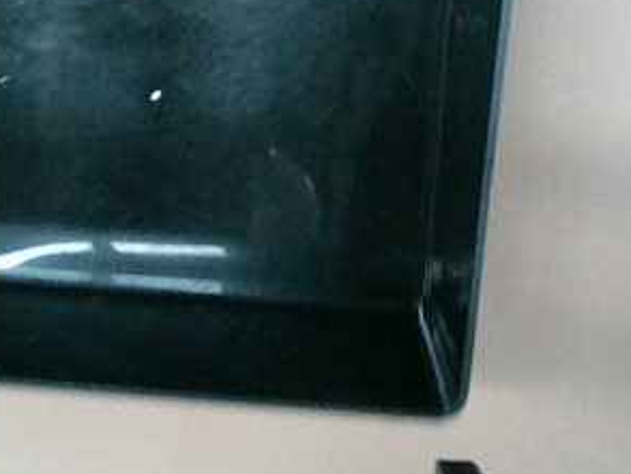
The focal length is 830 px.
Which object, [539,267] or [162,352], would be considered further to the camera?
[539,267]

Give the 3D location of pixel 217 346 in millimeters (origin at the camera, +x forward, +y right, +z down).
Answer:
(435, -51, 56)

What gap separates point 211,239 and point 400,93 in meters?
0.13

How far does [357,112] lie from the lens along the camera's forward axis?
1.446ft

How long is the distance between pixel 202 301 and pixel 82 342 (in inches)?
3.05

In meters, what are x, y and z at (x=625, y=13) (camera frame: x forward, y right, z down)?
(0.420, 0.155, -0.112)

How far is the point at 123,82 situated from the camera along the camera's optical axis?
43.9 cm

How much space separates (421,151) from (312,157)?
5.8cm

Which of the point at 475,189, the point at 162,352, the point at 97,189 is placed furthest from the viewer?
the point at 97,189

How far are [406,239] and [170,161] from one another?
137 millimetres

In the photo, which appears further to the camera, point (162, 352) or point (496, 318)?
point (496, 318)

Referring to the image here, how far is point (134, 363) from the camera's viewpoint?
1.367ft

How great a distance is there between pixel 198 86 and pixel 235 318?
5.09 inches

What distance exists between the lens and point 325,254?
470mm

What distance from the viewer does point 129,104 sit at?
0.44m

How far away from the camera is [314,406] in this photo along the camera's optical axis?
1.296 ft

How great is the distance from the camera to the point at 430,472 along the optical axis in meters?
0.51

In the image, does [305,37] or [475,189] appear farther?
[305,37]

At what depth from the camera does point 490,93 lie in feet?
1.12

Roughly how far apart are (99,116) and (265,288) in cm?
13.4

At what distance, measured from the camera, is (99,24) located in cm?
42.8

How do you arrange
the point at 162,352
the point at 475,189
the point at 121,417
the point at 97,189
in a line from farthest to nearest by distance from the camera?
1. the point at 121,417
2. the point at 97,189
3. the point at 162,352
4. the point at 475,189

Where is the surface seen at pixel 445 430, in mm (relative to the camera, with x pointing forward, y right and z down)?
(503, 75, 113)
